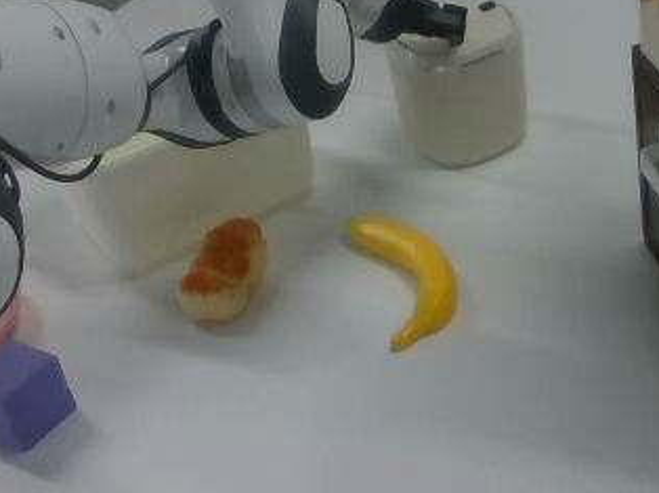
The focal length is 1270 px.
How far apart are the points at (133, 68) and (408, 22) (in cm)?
38.3
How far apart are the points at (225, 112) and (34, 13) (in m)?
0.26
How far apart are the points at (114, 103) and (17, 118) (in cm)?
6.9
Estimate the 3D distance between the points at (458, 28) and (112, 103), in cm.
44.5
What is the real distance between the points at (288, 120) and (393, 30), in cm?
18.1
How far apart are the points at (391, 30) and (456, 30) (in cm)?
6.5
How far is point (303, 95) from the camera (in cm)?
99.5
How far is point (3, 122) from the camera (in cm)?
74.6
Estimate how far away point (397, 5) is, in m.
1.14
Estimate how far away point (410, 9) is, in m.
1.15
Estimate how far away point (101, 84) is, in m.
0.79
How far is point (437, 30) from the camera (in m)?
1.23
